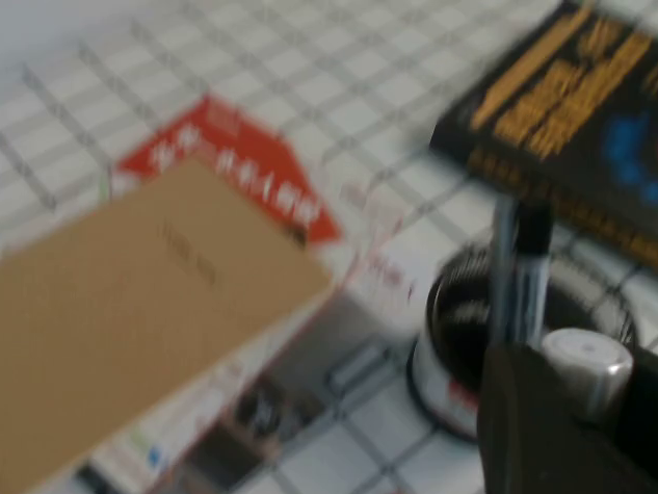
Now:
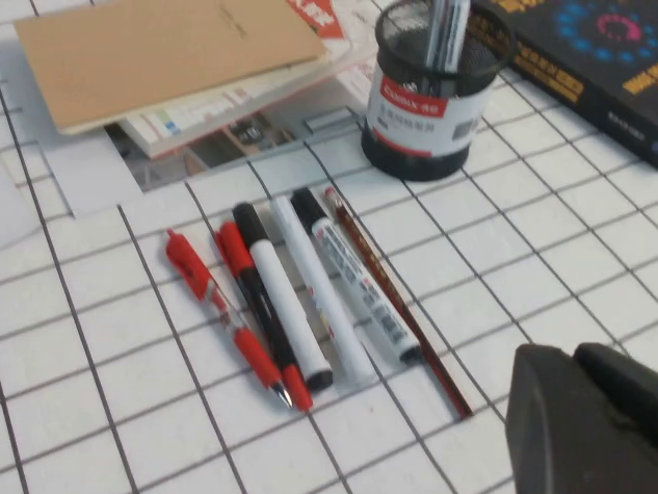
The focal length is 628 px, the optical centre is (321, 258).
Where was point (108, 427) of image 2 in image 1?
out of view
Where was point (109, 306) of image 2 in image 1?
out of view
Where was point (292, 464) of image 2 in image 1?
out of view
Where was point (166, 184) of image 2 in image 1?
out of view
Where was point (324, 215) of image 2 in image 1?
out of view
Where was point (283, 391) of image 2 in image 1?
out of view
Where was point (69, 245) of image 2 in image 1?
out of view
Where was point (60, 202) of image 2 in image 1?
out of view
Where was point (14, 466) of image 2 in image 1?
out of view
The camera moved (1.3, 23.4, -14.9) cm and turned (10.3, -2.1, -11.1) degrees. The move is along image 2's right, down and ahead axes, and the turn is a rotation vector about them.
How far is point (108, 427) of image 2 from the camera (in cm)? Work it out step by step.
Match in image 1: out of view, so can't triangulate
Depth ≈ 32.9 cm
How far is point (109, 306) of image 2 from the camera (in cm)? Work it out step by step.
Match in image 1: out of view, so can't triangulate
Depth ≈ 37.1 cm
